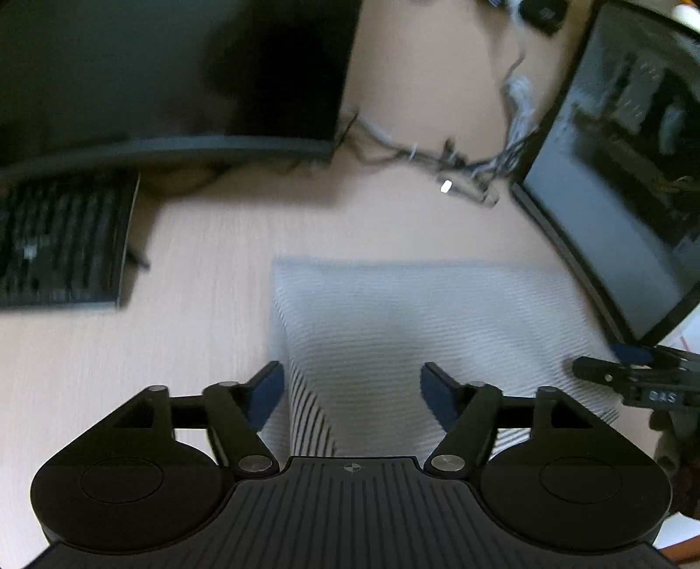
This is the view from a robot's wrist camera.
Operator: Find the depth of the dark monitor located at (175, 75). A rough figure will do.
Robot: 7 in
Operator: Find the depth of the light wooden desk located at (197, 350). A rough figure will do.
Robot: 9 in
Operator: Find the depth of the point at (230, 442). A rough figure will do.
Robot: 3 in
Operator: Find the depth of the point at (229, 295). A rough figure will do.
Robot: 10 in
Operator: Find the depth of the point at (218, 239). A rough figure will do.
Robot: 12 in
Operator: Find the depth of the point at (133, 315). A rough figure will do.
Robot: 9 in
